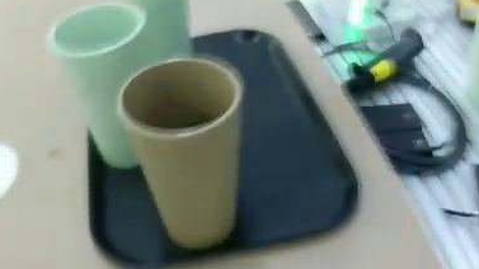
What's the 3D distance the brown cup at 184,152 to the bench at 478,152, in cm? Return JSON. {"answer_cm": 55.7}
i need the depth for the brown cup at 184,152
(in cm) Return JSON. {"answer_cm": 30.5}
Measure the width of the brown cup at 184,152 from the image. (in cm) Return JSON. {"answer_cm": 7.7}
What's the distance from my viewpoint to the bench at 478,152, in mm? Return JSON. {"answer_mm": 634}
